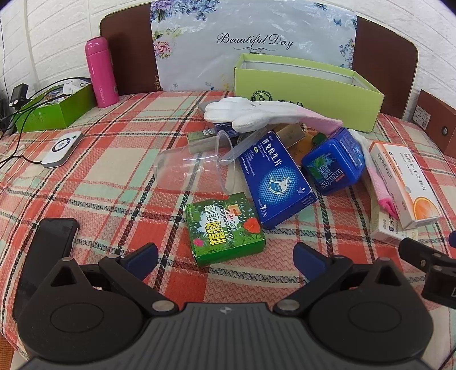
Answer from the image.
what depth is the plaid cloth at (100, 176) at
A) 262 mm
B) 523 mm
A) 262 mm

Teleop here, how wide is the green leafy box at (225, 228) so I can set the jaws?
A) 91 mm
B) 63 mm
B) 63 mm

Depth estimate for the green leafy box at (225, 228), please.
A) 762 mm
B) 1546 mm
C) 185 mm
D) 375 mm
C) 185 mm

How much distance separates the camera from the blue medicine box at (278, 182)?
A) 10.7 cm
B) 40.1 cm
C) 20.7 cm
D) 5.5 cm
C) 20.7 cm

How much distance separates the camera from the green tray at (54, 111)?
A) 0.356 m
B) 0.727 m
A) 0.356 m

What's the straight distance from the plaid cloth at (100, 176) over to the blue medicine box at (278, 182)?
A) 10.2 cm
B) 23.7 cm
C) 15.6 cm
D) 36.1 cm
B) 23.7 cm

